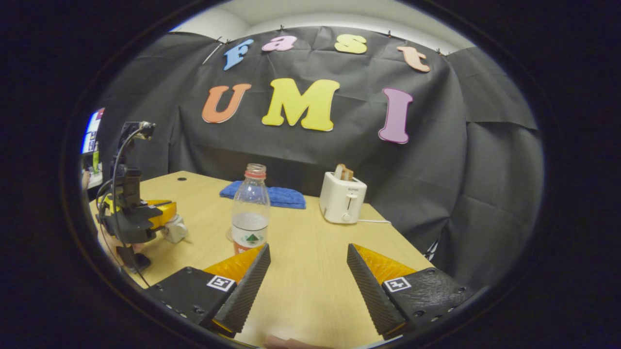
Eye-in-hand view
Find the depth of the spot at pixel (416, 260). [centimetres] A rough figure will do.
Approximately 29 centimetres.
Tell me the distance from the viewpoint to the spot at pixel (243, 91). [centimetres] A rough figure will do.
Maybe 71 centimetres.
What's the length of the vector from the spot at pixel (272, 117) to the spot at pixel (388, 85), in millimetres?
About 615 millimetres, straight-line.
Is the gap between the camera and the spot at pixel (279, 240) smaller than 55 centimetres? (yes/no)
yes
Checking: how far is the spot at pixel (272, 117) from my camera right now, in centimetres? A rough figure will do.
I'd estimate 71 centimetres.
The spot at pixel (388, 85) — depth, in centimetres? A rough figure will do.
I'd estimate 56 centimetres.
